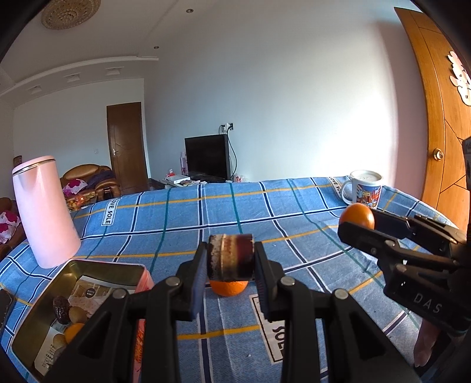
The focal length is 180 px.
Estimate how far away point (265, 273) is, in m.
0.085
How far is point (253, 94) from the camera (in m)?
1.360
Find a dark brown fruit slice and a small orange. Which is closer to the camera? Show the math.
Dark brown fruit slice: at (230, 256), depth ≈ 10.6 cm
Small orange: at (229, 288), depth ≈ 18.7 cm
Compare the depths: 10.6 < 18.7
Closer to the camera: dark brown fruit slice
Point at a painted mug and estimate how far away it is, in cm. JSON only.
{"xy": [364, 188], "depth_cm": 34.2}
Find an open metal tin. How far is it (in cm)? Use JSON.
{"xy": [96, 265], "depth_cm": 18.9}
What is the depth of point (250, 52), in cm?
119.9
